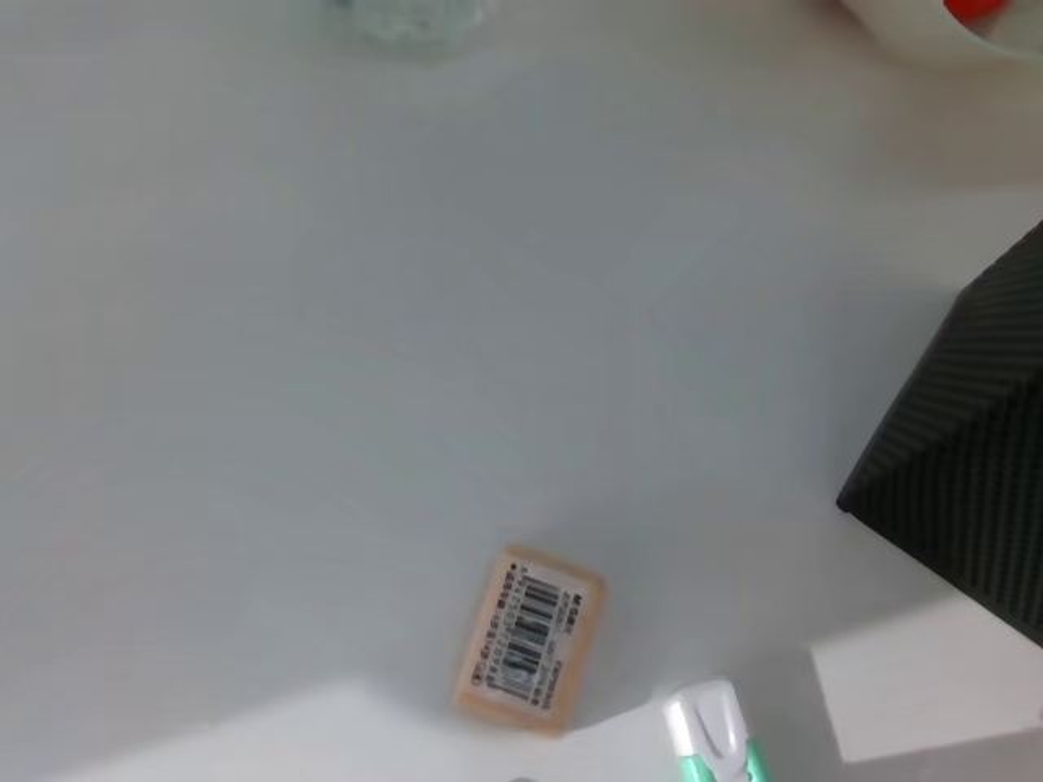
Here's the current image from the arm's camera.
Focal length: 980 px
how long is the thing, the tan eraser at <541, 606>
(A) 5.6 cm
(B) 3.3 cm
B
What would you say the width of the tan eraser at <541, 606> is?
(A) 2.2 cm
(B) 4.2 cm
A
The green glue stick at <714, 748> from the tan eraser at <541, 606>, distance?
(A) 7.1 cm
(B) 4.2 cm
B
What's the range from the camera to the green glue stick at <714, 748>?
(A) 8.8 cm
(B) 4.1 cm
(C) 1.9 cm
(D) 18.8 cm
D
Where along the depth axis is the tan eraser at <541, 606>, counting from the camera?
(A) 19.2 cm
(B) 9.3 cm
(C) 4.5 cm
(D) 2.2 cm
A
